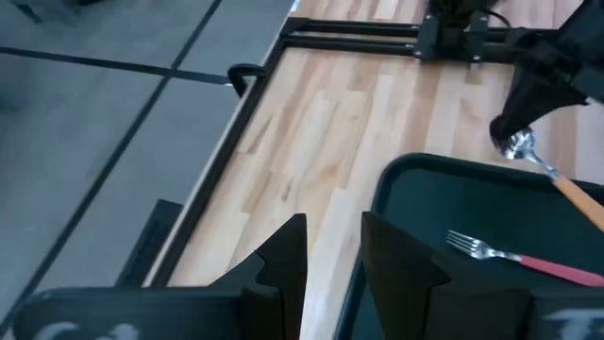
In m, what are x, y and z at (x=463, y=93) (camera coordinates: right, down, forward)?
(0.300, -0.152, 0.573)

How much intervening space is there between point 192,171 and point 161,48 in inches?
51.25

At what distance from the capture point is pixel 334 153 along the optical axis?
1.900ft

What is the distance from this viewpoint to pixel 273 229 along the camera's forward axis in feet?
1.764

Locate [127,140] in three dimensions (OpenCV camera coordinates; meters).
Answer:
(-1.078, -0.202, 1.847)

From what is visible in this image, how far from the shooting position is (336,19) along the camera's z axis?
0.747 m

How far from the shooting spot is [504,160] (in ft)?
1.635

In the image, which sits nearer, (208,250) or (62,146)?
(208,250)

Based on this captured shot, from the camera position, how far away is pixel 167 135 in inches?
71.80

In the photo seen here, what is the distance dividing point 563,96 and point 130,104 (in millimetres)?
2211

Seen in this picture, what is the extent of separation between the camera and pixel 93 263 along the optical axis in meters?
1.491

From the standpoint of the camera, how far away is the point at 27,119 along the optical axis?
80.42 inches

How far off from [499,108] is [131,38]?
2.872m

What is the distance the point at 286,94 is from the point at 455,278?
64.6 centimetres

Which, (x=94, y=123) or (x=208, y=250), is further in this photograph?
(x=94, y=123)

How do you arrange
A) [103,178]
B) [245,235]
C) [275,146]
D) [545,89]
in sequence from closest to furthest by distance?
[545,89] < [245,235] < [275,146] < [103,178]

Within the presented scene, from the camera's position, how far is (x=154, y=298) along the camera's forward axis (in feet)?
0.116
